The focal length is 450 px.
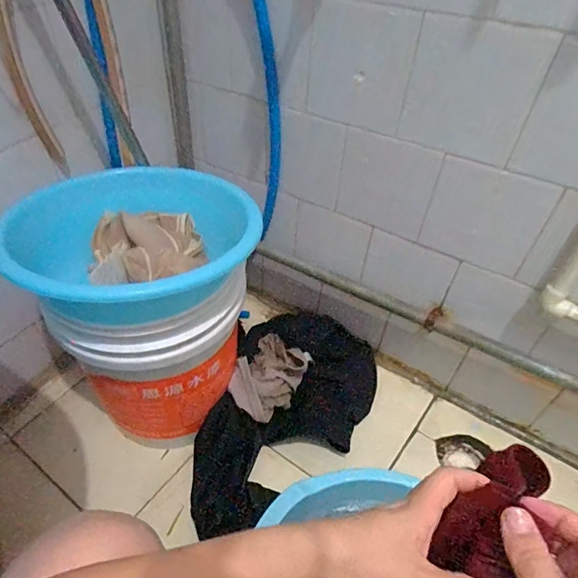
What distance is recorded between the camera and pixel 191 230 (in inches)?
28.72

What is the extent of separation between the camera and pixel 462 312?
78.1 centimetres

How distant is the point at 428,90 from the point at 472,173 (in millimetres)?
123

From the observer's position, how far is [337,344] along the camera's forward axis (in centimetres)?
89.8

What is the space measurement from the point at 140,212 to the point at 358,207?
364mm

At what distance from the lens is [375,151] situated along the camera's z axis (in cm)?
72.5

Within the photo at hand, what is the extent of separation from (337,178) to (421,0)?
0.841 ft

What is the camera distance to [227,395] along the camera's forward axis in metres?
0.752

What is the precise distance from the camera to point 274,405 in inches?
30.05

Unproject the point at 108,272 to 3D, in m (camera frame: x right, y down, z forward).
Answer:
(-0.237, -0.020, 0.565)

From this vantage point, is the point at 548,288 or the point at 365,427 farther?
the point at 365,427

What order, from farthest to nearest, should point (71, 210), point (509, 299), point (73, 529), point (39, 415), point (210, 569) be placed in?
point (39, 415)
point (509, 299)
point (71, 210)
point (73, 529)
point (210, 569)

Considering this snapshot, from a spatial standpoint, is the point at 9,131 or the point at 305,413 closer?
the point at 9,131

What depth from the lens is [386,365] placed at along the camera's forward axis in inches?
36.94

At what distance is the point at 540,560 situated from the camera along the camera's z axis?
24.9cm

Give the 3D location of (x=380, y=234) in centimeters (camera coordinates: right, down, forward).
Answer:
(15.0, -8.6, 79.9)

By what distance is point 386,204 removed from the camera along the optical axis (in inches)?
30.05

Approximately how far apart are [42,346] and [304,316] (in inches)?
21.22

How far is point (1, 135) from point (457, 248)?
71.1 cm

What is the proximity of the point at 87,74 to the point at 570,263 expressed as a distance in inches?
28.97

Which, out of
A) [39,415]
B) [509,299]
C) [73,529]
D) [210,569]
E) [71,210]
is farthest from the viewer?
[39,415]

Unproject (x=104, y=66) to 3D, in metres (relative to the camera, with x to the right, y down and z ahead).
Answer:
(-0.291, -0.343, 0.715)
